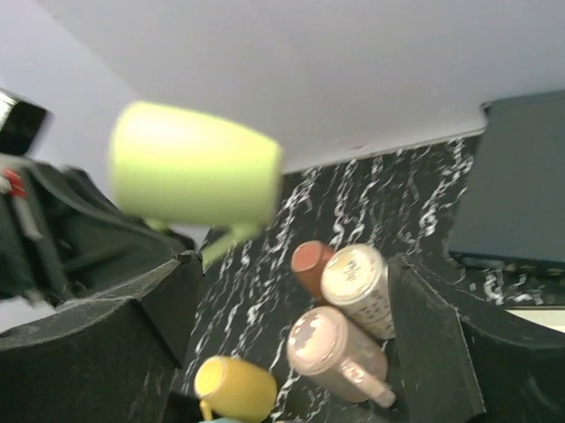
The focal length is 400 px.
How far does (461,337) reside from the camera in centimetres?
7.4

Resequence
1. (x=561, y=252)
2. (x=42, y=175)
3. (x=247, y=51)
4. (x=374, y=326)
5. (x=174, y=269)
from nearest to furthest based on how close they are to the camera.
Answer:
(x=174, y=269) → (x=42, y=175) → (x=561, y=252) → (x=374, y=326) → (x=247, y=51)

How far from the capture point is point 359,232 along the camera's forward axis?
691mm

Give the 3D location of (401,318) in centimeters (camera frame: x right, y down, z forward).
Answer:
(3.7, 3.4, 12.3)

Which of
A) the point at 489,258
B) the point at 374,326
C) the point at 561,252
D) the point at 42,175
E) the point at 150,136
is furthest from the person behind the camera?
the point at 374,326

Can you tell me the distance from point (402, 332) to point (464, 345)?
5.0cm

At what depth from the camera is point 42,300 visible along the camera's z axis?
10.51 inches

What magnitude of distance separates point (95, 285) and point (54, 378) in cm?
23.5

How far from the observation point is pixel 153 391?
0.106m

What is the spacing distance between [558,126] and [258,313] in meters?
0.558

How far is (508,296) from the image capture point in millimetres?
473

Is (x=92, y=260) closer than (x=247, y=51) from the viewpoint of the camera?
Yes

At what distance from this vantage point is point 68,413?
71 millimetres

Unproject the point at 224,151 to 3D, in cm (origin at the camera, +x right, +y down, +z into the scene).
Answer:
(-3.7, -3.9, 26.2)

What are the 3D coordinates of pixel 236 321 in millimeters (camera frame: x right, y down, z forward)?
(-83, 203, 747)

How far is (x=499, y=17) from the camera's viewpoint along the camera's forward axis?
53.2 cm

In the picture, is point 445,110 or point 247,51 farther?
point 247,51

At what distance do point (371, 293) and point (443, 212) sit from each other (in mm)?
224

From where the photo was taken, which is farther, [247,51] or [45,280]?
[247,51]

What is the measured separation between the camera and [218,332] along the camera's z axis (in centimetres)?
75.9

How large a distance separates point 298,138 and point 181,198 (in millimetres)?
634

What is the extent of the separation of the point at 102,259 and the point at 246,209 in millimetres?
106

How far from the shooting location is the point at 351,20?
618mm
